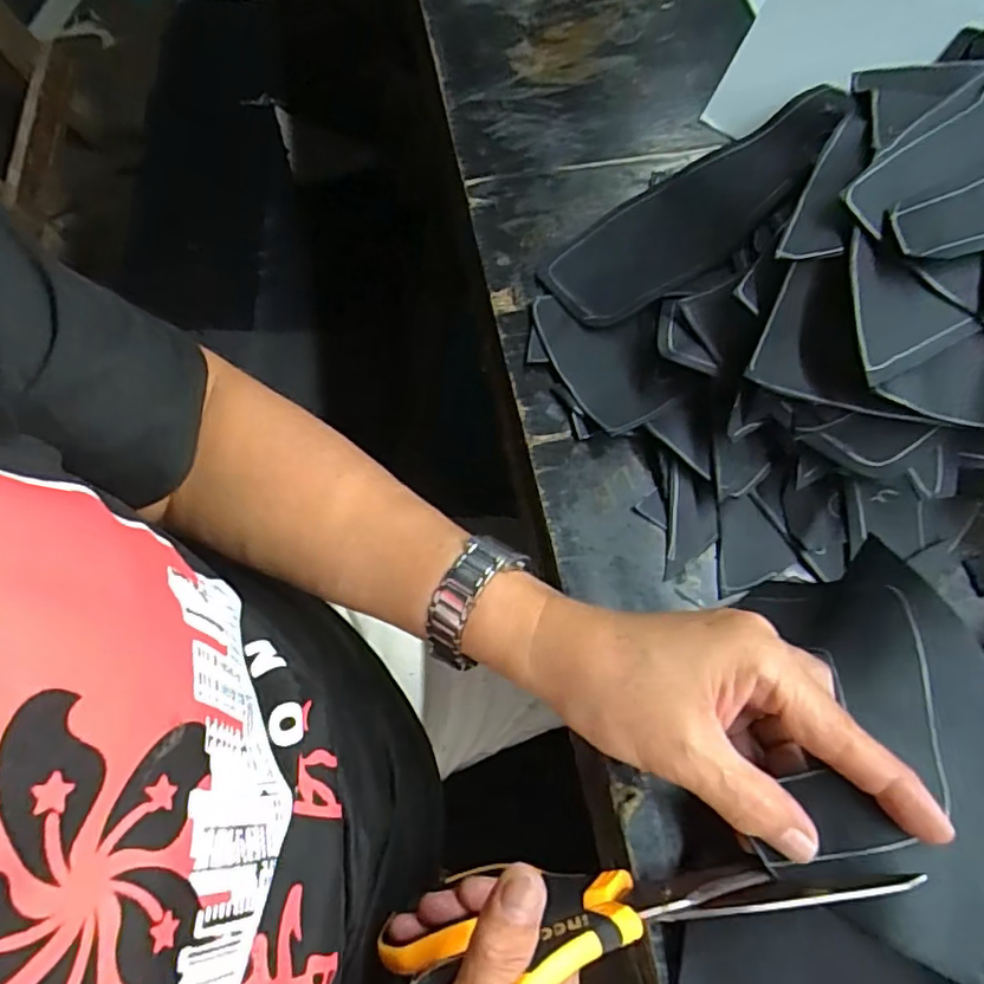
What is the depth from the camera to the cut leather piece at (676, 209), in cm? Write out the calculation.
Edge pixels: (544, 287), (849, 101)
Physical span across the line of sight ≈ 19.9 cm
Apparent span = √((849 − 544)² + (287 − 101)²) = 357 px
Focal length ≈ 670 px
Depth = focal length × physical span / apparent span = 670 × 19.9 / 357 = 37.3 cm
